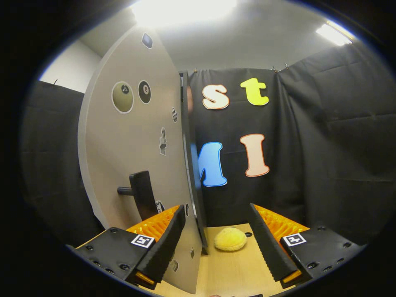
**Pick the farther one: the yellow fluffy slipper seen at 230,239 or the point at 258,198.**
point at 258,198

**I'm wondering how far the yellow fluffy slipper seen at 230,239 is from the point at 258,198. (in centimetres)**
40.8

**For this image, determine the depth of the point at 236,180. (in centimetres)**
82.0

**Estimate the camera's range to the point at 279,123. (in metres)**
0.815

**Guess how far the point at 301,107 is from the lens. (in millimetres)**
718

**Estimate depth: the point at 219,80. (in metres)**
0.922

